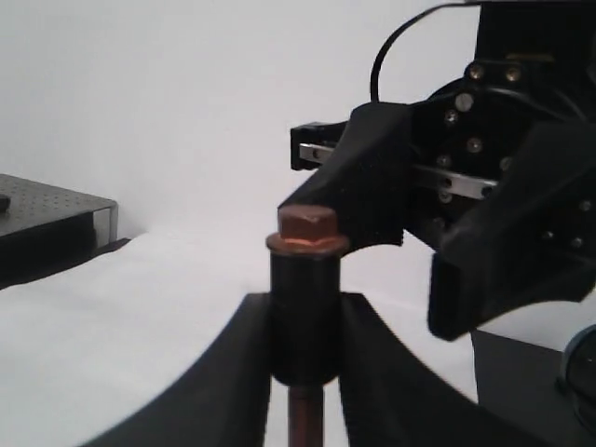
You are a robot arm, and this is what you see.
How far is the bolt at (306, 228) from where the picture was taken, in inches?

4.2 inches

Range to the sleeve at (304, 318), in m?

0.105 metres

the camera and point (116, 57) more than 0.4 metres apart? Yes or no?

Yes

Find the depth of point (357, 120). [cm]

17.6 centimetres

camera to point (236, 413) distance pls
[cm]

6.7 centimetres

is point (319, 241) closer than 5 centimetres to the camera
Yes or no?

No

